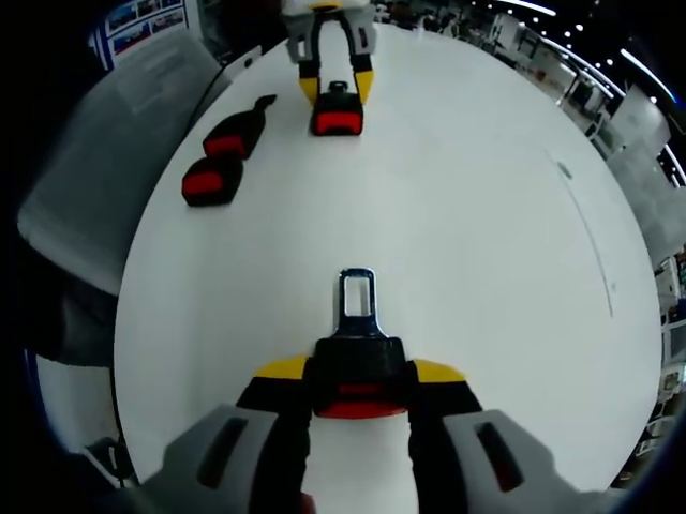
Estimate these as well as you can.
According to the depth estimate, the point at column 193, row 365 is 12.1 cm from the camera.
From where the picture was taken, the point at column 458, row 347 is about 13.7 cm away.
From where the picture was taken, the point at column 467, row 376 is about 12.9 cm away.
